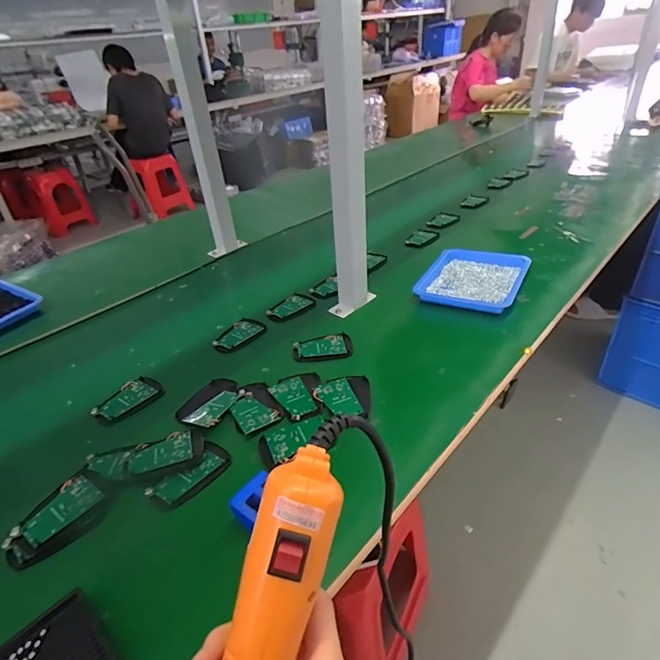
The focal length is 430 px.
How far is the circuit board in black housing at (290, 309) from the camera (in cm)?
85.3
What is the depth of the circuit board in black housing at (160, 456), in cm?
54.2
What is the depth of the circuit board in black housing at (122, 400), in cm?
65.3
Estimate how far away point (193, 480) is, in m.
0.510
